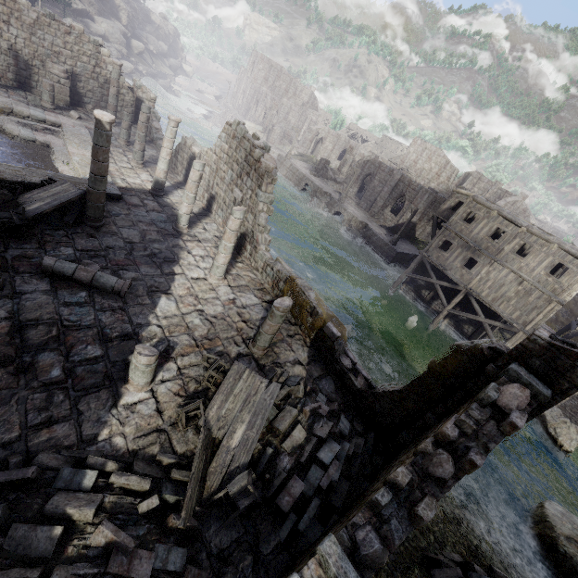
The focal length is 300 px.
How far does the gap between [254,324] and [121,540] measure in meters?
7.11

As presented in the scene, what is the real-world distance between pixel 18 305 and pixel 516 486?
21.7m

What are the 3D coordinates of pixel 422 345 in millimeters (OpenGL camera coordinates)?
(10255, -4332, -22705)

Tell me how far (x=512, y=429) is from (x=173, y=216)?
14747 mm

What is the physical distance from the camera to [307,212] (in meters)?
37.1

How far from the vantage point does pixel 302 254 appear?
26.8 metres

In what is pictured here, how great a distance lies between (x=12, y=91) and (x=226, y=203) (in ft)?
52.2

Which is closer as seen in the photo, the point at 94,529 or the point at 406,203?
the point at 94,529

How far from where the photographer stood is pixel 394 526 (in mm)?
5147

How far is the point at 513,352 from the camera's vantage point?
6.77 meters

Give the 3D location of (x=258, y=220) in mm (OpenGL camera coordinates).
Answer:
(-1393, 3164, -13663)

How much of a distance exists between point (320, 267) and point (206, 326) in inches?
689

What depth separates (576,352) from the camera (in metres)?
6.06

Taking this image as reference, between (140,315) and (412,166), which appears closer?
(140,315)

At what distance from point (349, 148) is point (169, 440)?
5365 cm

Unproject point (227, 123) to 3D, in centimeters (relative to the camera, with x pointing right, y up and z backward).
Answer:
(-314, 845, -1503)

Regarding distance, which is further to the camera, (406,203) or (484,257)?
(406,203)

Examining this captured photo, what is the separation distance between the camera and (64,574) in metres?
4.16

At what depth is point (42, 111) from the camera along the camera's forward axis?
1684cm

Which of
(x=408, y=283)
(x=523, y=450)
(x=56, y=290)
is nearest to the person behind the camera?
(x=56, y=290)

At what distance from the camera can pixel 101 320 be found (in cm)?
836

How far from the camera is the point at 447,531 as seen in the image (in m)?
10.2

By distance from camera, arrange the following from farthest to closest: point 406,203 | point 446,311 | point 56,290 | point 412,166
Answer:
point 412,166 → point 406,203 → point 446,311 → point 56,290
